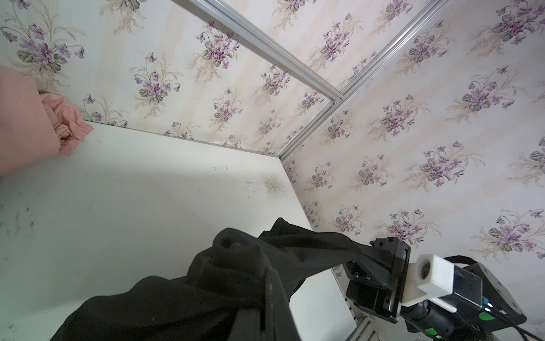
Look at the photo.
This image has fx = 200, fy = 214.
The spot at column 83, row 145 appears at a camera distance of 18 inches.
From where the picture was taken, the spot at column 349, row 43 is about 27 inches away.
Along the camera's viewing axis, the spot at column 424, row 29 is 28 inches out.
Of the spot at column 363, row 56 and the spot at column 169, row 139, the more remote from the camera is the spot at column 363, row 56.
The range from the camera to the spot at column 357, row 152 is 33 inches.
